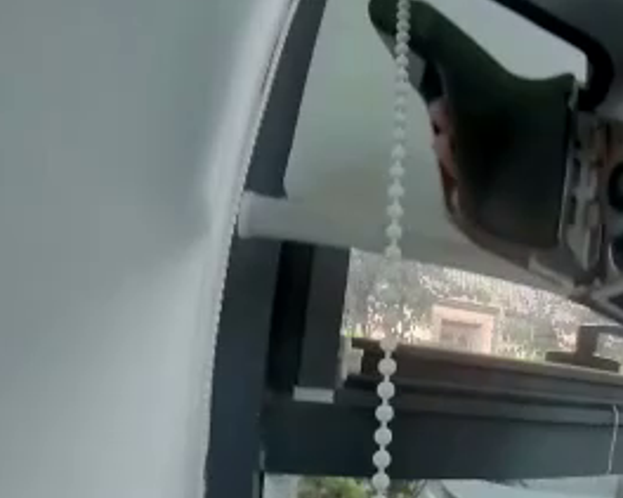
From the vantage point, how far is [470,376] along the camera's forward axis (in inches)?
10.67

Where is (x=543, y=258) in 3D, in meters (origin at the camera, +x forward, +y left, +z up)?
(0.138, -0.099, 0.001)

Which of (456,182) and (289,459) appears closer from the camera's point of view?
(456,182)

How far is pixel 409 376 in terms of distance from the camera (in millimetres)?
267

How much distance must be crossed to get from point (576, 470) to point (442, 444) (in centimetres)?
17.4

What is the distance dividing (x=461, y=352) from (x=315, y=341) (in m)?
0.13

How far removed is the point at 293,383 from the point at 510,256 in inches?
7.19

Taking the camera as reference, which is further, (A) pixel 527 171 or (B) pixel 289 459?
(B) pixel 289 459

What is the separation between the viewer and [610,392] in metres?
0.28

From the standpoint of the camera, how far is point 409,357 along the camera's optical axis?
0.27 meters

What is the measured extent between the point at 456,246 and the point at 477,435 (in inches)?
7.06

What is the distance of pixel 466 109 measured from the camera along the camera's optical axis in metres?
0.16

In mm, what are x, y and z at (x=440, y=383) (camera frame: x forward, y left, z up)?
(267, -107, -108)

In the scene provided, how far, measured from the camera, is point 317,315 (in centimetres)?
27.2

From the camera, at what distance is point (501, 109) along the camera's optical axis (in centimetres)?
15.0

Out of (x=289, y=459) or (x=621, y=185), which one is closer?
(x=621, y=185)

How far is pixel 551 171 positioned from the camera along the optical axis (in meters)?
0.14
